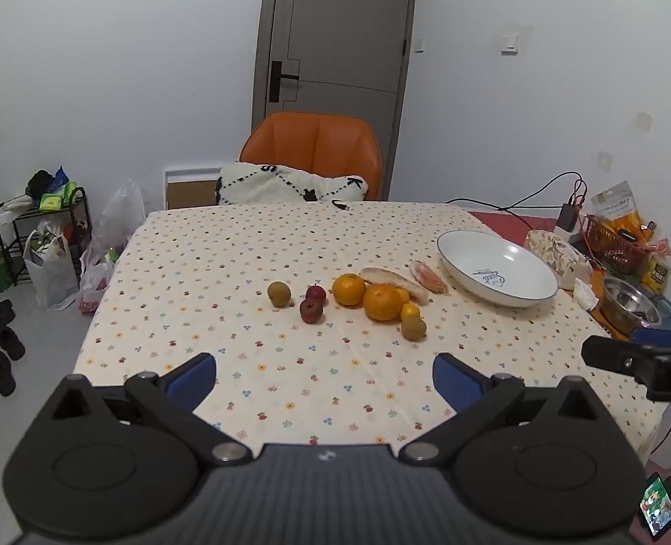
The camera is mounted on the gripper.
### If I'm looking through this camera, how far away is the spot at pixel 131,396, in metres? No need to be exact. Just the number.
0.07

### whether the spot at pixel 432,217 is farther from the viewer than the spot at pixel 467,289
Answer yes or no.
Yes

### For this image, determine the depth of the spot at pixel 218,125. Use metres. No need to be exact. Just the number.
1.54

